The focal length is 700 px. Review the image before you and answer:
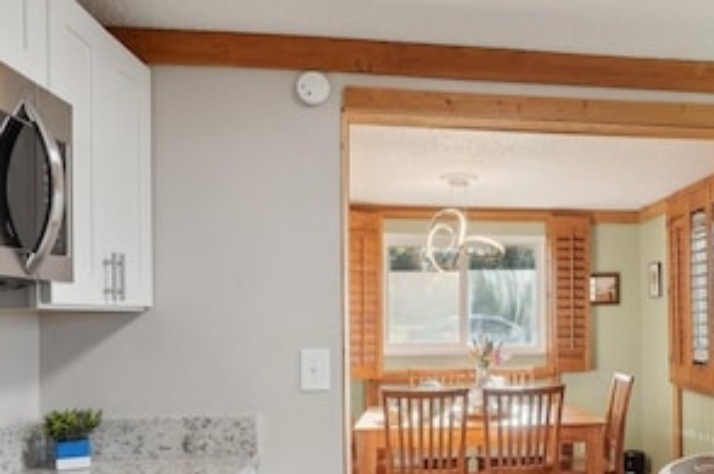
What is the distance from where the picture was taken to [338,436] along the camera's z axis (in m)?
2.28

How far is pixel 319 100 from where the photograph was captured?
2.43 metres

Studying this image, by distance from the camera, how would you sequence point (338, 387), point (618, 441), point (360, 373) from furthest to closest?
1. point (360, 373)
2. point (618, 441)
3. point (338, 387)

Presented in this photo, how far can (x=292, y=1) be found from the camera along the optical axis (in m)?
2.23

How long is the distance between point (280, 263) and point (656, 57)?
149cm

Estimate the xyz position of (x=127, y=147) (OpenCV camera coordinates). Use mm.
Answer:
(-631, -237, 2264)

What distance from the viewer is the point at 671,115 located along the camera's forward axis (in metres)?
2.42

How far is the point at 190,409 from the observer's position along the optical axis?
92.0 inches

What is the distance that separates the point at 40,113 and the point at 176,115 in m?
0.83

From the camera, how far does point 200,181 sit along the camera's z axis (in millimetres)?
2440

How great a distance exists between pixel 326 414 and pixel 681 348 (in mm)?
3324

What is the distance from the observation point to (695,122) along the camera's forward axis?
242 centimetres

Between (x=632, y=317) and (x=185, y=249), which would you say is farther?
(x=632, y=317)

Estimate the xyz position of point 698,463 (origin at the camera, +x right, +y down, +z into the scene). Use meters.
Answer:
(1.40, 0.93, 2.57)

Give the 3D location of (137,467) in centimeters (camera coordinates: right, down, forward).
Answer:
(-63, 70, 217)

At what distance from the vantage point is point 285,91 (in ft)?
8.09

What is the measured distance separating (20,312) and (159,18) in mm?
985

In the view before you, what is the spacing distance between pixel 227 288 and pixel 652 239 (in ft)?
13.5

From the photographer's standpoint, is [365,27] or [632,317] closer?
[365,27]

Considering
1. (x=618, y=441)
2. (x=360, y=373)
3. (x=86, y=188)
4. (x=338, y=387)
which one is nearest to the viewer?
(x=86, y=188)

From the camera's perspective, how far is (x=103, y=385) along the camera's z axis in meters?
2.37

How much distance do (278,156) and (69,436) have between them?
41.6 inches

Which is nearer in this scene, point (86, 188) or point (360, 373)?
point (86, 188)
